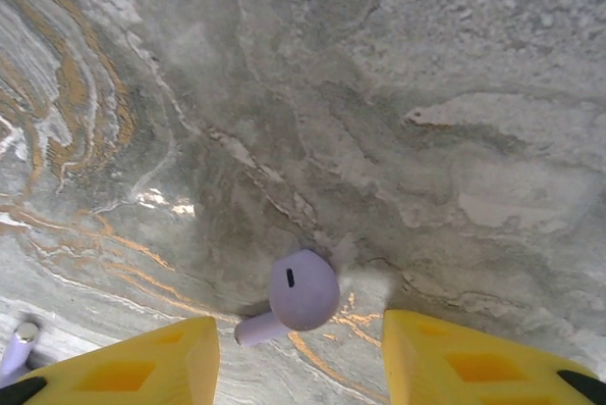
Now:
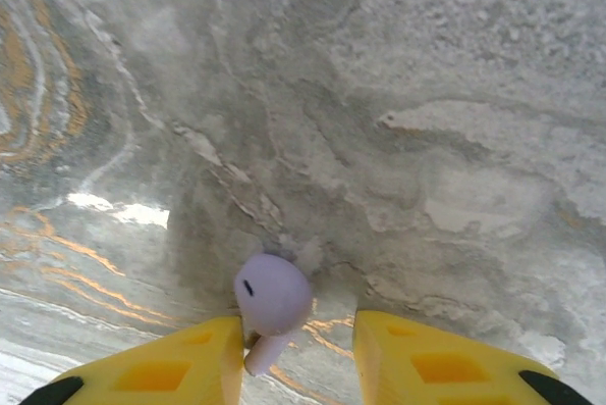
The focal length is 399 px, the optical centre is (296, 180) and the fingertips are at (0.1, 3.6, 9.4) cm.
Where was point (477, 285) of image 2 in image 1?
[520, 281]
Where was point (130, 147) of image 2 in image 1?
[173, 153]
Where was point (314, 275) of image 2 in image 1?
[350, 271]
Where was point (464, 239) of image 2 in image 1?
[504, 234]
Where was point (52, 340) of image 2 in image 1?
[117, 327]
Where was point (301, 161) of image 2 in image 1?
[331, 161]
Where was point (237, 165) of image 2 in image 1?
[270, 166]
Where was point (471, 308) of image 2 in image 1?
[514, 305]
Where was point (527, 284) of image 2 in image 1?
[576, 280]
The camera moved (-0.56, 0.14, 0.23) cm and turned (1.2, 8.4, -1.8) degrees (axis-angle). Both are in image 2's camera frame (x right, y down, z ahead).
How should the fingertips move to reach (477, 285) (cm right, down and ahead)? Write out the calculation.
Same point in image 1: (520, 281)
Lens distortion: small
Without the rotation = (520, 281) rotated by (-1.2, -8.4, 1.8) degrees = (446, 289)
Disparity in x = 446 - 477 = -31 px
Pixels from centre = 446 - 296 = 150 px
Depth = (focal length * move right - pixels from centre * move ahead) / disparity = (399 * (-0.56) - 150 * 0.23) / (-31) = (-223.44 - 34.5) / (-31) = -257.94 / (-31) = 8.3 cm
Right of the camera = (x - centre x) * depth / focal length = (477 - 296) * 8.3 / 399 = 3.8 cm
Down from the camera = (y - centre y) * depth / focal length = (285 - 180) * 8.3 / 399 = 2.2 cm
Offset = (right, down, depth) - fingertips = (3.8, 2.2, 8.3) - (0.1, 3.6, 9.4) = (3.7, -1.4, -1.1) cm
Between the fingers? maybe
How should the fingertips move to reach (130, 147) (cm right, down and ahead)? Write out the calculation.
Same point in image 1: (173, 153)
Lens distortion: small
Without the rotation = (173, 153) rotated by (-1.2, -8.4, 1.8) degrees = (106, 155)
Disparity in x = 106 - 130 = -24 px
Pixels from centre = 106 - 296 = -190 px
Depth = (focal length * move right - pixels from centre * move ahead) / disparity = (399 * (-0.56) - (-190) * 0.23) / (-24) = (-223.44 - (-43.7)) / (-24) = -179.74 / (-24) = 7.5 cm
Right of the camera = (x - centre x) * depth / focal length = (130 - 296) * 7.5 / 399 = -3.1 cm
Down from the camera = (y - centre y) * depth / focal length = (147 - 180) * 7.5 / 399 = -0.6 cm
Offset = (right, down, depth) - fingertips = (-3.1, -0.6, 7.5) - (0.1, 3.6, 9.4) = (-3.2, -4.2, -1.9) cm
Between the fingers? no
